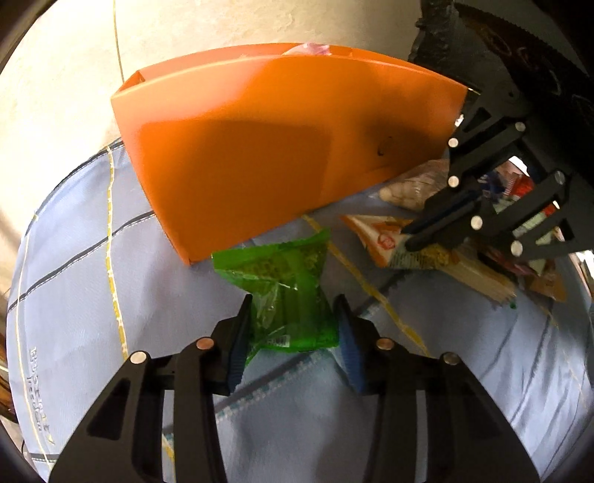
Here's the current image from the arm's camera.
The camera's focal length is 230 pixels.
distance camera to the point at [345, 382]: 10.3 cm
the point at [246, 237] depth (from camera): 15.1 cm
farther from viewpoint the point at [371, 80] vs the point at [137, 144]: the point at [371, 80]
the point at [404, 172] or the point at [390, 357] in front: the point at [390, 357]
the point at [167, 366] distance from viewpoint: 6.9 cm
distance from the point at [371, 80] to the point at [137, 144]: 12.2 cm
